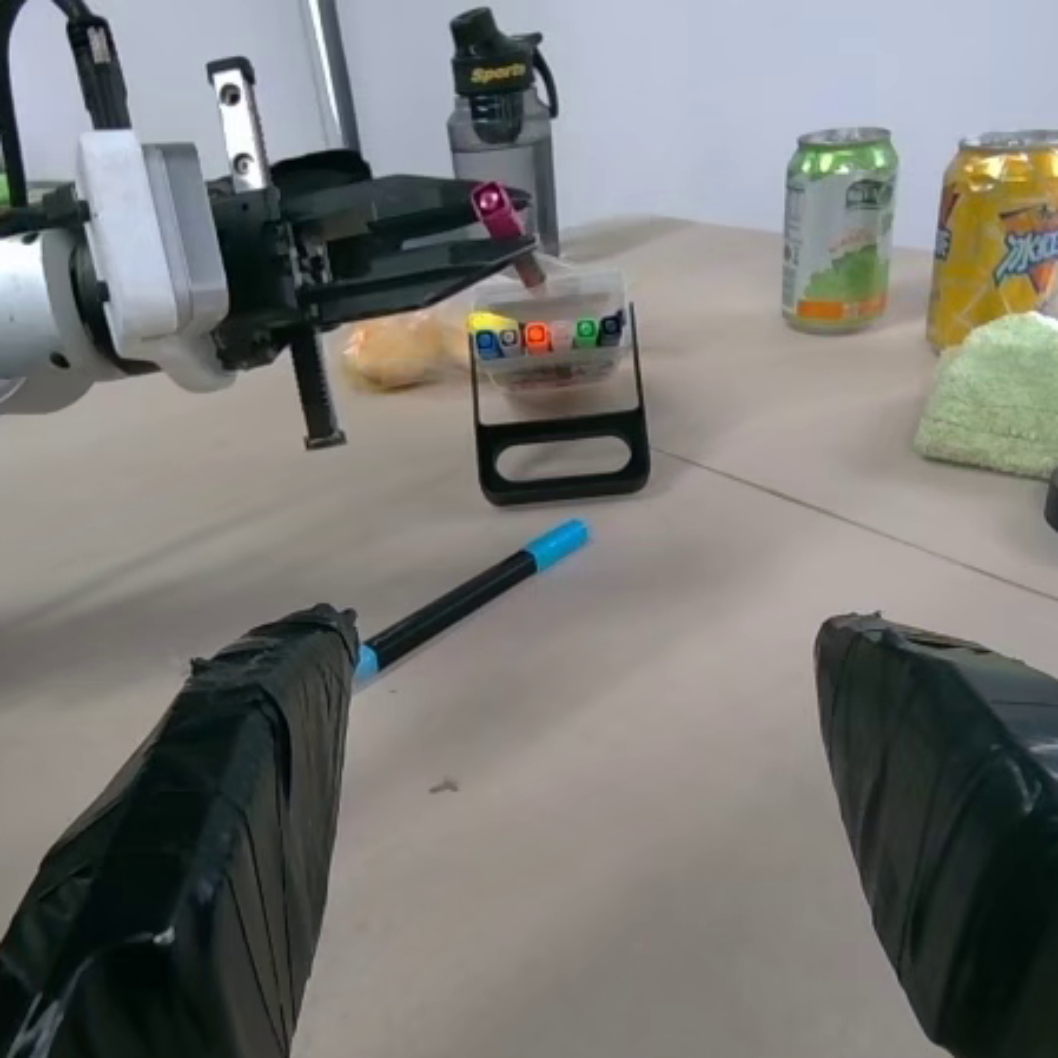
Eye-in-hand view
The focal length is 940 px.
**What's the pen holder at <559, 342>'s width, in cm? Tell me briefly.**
Width-wise, the pen holder at <559, 342> comes in at 7.6cm.

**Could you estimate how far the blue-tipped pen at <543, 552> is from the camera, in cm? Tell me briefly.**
The distance from the camera to the blue-tipped pen at <543, 552> is 36.6cm.

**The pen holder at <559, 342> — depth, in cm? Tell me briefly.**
From the lens, the pen holder at <559, 342> is about 40.1cm away.

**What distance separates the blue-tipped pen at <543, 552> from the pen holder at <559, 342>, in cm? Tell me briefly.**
The blue-tipped pen at <543, 552> and the pen holder at <559, 342> are 9.7cm apart.

